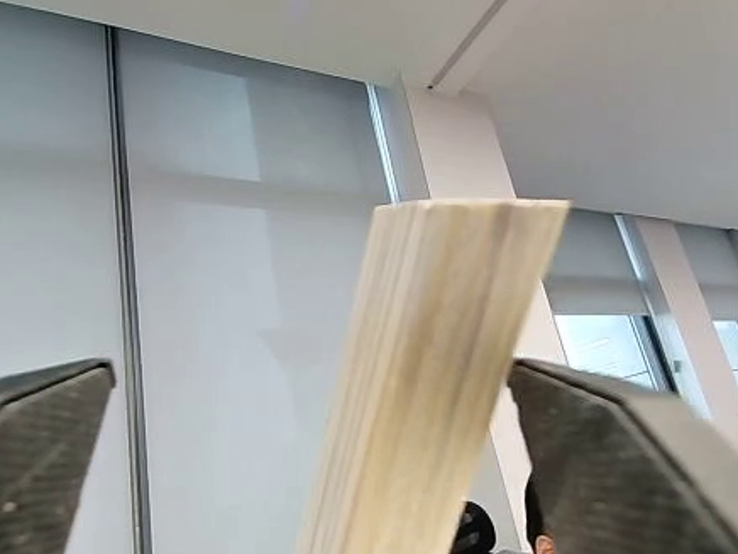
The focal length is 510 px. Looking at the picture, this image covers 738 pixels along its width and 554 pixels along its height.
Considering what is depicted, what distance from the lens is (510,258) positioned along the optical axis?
8.7 centimetres

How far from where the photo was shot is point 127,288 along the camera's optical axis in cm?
146.0

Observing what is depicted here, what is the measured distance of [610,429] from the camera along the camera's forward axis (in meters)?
0.071

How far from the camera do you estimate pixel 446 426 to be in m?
0.091

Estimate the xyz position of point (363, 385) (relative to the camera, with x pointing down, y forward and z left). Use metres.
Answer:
(0.020, 0.095, 0.001)

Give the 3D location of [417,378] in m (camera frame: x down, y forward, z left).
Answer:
(0.017, 0.087, -0.008)

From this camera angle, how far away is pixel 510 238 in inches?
3.40

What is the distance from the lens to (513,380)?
0.100m

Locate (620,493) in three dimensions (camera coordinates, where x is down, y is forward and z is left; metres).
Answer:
(0.028, 0.066, -0.032)

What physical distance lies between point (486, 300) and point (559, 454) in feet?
0.088

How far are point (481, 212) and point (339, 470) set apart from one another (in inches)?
2.16

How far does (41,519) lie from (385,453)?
5.5 cm

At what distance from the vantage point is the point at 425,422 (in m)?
0.089

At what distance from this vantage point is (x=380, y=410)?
8.8cm

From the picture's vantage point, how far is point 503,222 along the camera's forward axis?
0.280ft

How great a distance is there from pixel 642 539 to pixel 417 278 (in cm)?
4.5
